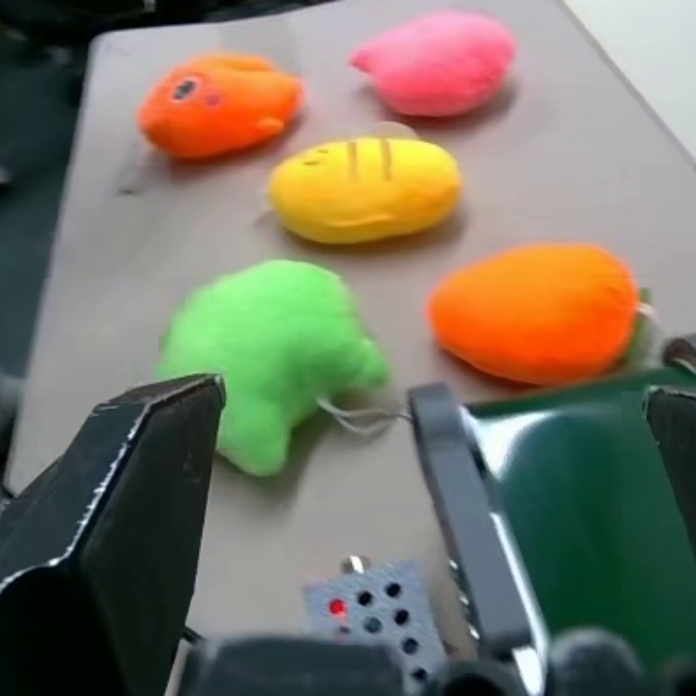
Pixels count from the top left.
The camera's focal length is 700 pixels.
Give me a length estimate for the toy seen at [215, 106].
107 mm or so.
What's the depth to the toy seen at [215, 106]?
It's roughly 427 mm from the lens.
